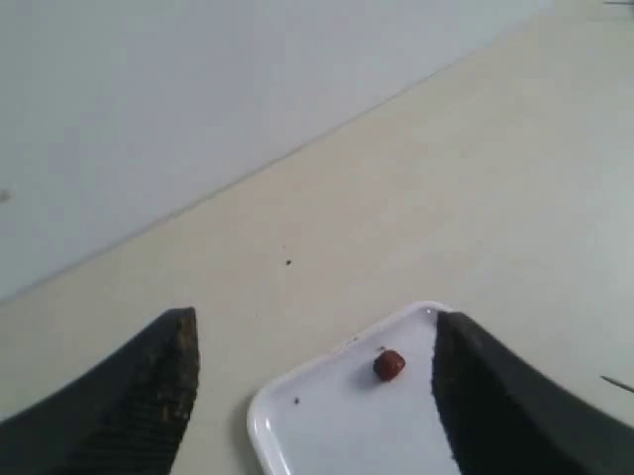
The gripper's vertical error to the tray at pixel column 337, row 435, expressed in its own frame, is 0.21m down.
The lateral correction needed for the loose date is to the right.
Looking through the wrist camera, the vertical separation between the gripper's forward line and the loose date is 0.17m down.
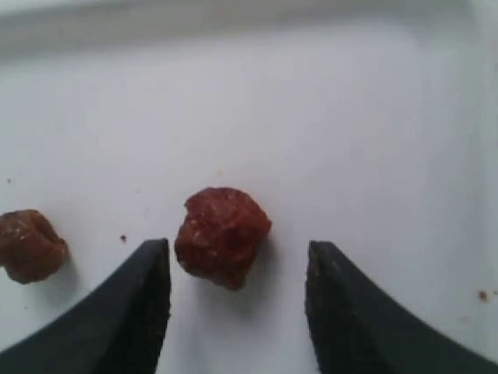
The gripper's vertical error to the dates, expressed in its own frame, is 0.01m up.
